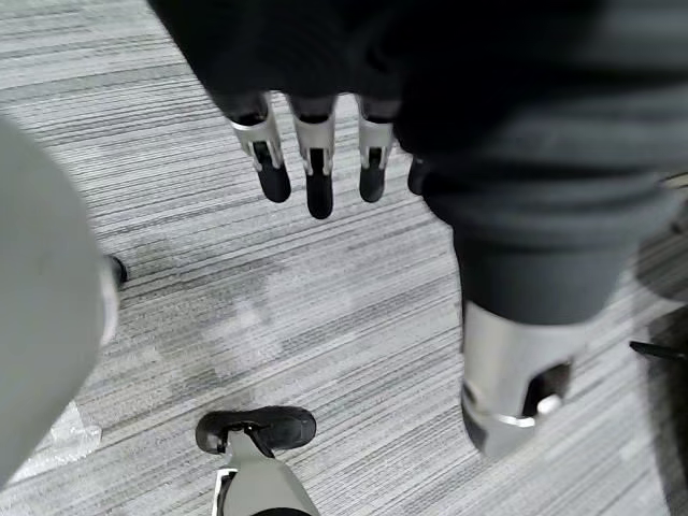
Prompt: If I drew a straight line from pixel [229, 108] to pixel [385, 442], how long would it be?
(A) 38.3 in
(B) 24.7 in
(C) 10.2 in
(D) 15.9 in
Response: B

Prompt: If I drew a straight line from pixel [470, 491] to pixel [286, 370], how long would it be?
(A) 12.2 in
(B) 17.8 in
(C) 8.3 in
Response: B

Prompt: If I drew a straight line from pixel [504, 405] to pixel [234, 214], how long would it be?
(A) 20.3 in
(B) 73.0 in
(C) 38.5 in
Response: A

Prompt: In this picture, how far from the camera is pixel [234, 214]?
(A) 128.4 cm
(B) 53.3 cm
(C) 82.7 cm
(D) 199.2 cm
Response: B

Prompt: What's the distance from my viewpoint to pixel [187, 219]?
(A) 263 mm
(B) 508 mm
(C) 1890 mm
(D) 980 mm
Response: B

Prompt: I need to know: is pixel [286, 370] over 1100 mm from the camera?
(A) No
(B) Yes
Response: A

